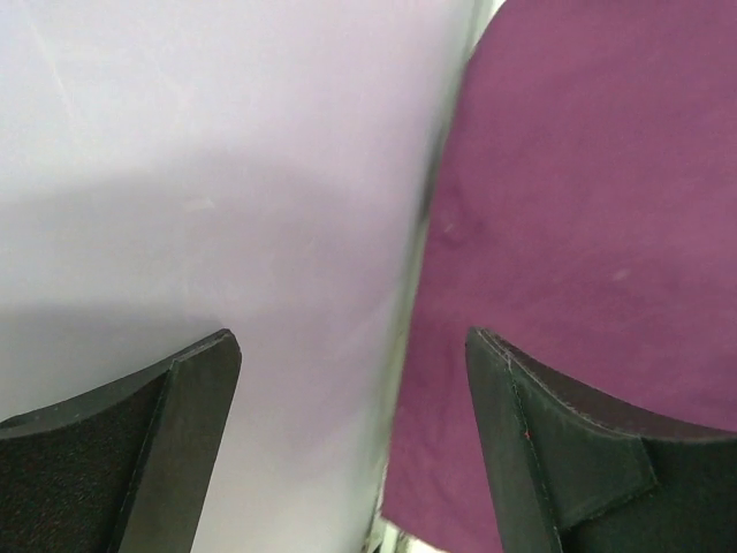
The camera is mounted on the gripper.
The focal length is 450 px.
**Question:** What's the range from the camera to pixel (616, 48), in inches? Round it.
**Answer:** 9 inches

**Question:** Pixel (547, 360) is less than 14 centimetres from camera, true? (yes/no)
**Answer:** No

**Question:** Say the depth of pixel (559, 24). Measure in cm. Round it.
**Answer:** 23 centimetres

